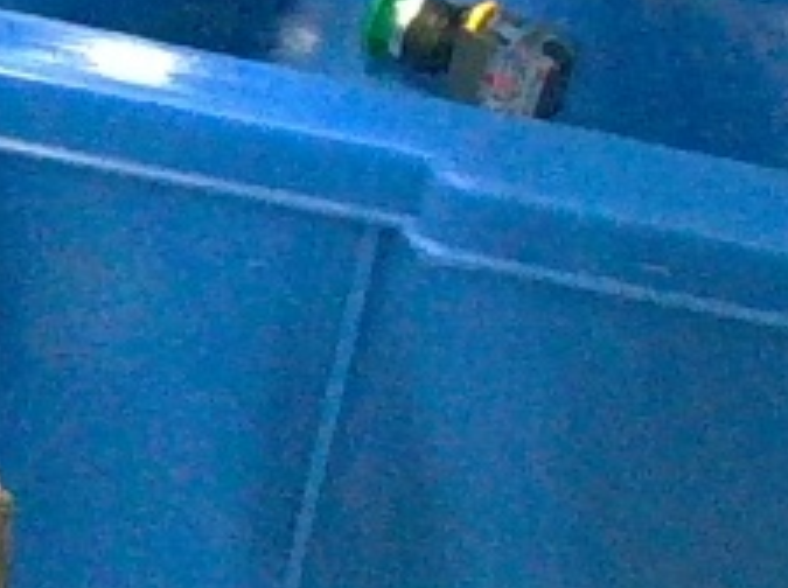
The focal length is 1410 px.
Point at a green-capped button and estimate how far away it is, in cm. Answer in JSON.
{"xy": [464, 43], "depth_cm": 52.6}
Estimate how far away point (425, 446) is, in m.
0.249
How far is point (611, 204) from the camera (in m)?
0.207
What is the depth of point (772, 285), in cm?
21.0
